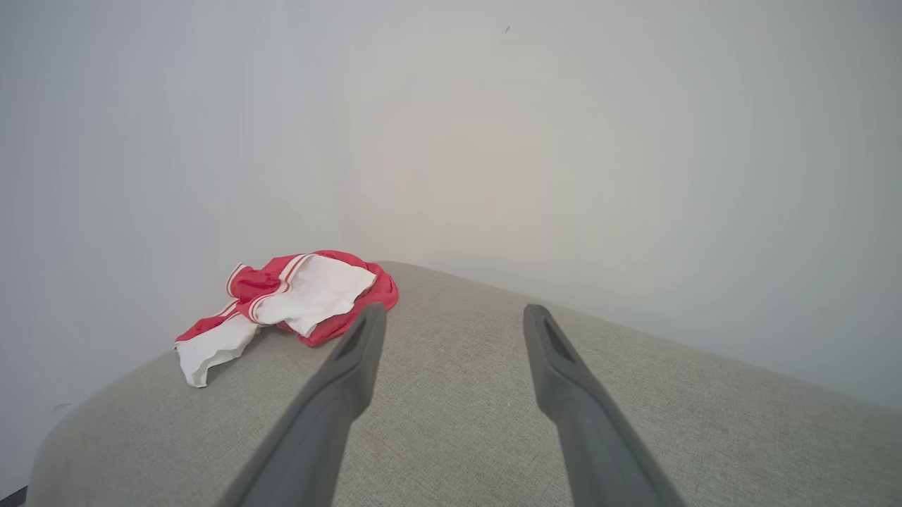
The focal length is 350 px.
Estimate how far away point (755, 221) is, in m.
0.395
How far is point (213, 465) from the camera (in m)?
0.271
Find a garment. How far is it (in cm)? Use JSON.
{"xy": [308, 293], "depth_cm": 41.9}
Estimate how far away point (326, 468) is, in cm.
6.7
